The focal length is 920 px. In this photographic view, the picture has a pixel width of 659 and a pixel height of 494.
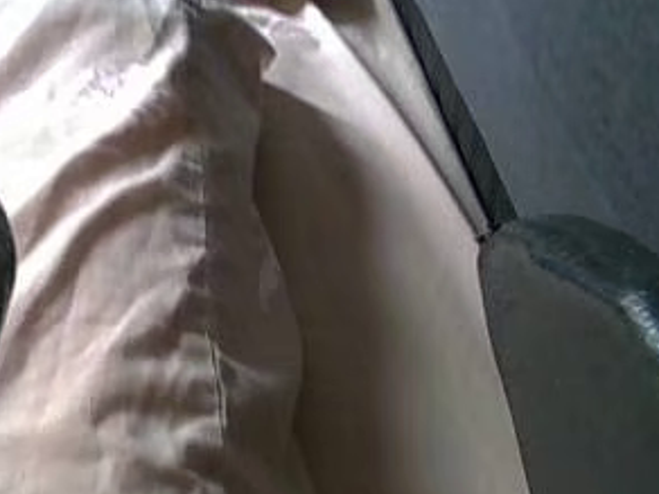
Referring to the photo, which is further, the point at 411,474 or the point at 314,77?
the point at 314,77

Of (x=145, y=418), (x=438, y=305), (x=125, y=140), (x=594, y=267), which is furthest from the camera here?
(x=438, y=305)

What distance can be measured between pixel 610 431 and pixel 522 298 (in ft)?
0.07

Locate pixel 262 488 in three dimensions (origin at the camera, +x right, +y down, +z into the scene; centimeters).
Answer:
(-2.2, 8.1, 29.6)

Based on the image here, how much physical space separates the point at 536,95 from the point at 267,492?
0.22 m

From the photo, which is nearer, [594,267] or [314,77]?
[594,267]

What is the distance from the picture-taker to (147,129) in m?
0.37

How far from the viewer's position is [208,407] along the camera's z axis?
0.29 m

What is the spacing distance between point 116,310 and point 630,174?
0.19 m

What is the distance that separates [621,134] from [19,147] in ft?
0.77

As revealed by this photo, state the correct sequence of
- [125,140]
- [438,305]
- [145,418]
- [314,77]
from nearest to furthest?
[145,418] < [125,140] < [438,305] < [314,77]

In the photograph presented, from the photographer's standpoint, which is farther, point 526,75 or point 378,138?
point 378,138

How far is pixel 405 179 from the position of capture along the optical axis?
533 mm

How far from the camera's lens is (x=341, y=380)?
425mm

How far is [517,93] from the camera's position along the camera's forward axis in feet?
1.44

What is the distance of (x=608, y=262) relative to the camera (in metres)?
0.08

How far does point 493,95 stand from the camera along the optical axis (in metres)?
0.47

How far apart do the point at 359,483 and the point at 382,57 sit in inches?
12.94

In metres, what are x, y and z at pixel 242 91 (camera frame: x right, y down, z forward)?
(-0.048, -0.084, 0.491)

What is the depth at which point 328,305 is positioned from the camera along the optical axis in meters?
0.46

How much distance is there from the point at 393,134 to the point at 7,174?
269 mm

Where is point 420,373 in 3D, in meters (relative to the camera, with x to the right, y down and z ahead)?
(0.043, 0.061, 0.437)

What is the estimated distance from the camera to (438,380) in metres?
0.43
